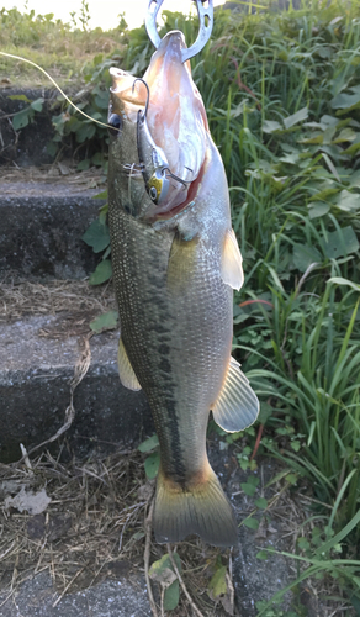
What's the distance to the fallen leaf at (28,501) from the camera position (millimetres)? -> Roughly 671 mm.
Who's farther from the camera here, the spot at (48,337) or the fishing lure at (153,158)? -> The spot at (48,337) is further.
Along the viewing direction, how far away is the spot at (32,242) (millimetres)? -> Its depth is about 893 mm.
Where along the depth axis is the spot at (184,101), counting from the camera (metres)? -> Roughly 0.436 m.
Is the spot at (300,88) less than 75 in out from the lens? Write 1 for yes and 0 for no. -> 1
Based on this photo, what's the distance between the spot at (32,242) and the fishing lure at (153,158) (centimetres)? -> They're about 51.8 cm apart.
